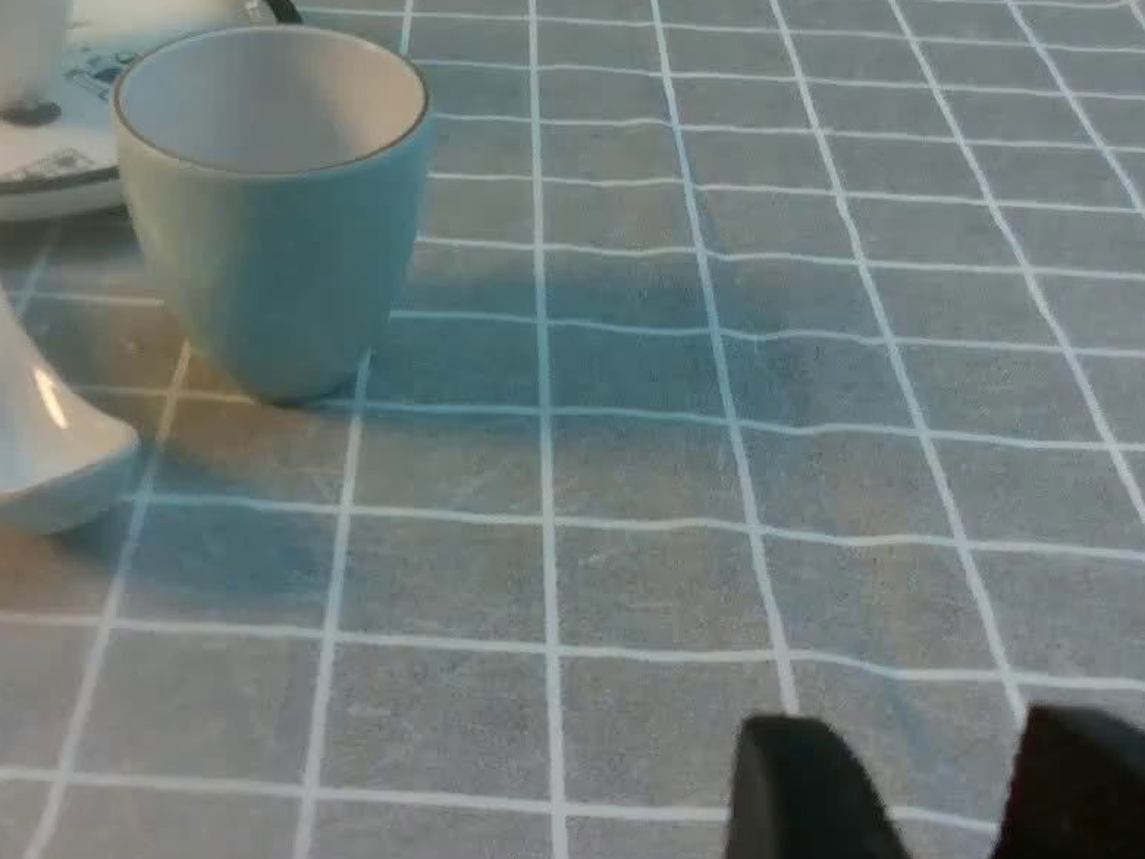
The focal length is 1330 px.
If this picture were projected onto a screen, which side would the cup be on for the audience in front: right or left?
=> left
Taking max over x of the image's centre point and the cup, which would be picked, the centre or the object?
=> the centre
